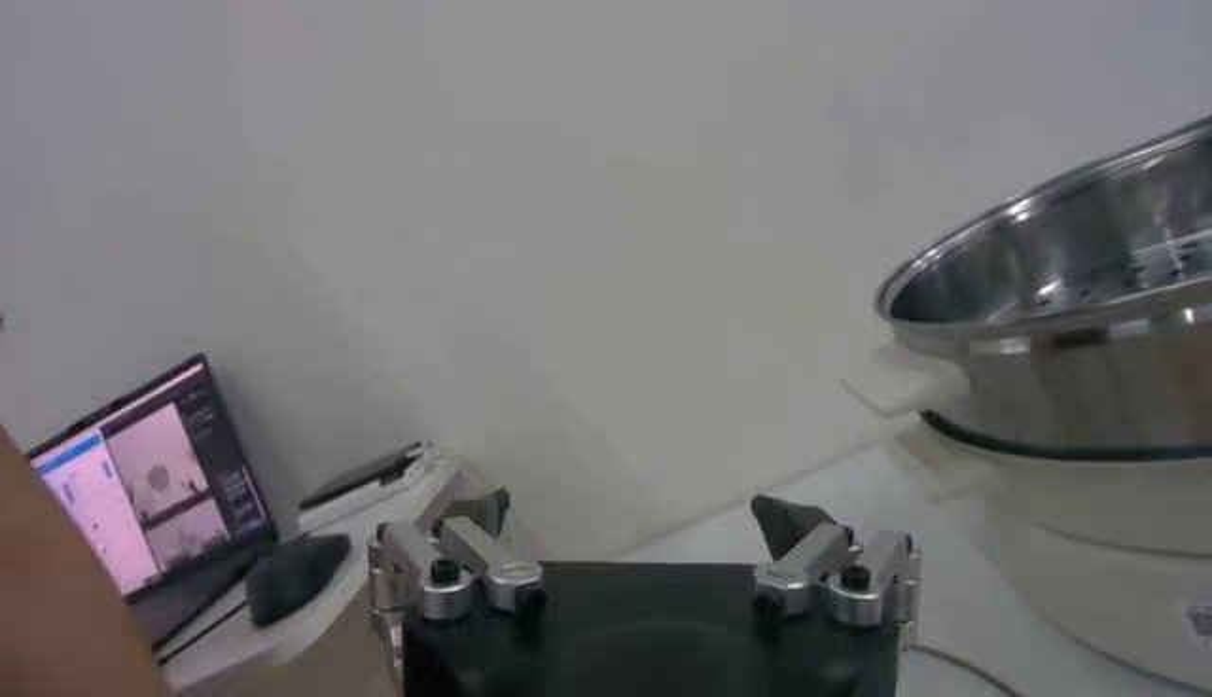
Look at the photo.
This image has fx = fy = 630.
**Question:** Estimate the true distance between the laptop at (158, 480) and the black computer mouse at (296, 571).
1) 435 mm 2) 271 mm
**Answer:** 1) 435 mm

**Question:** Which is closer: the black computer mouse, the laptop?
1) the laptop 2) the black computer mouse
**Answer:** 2) the black computer mouse

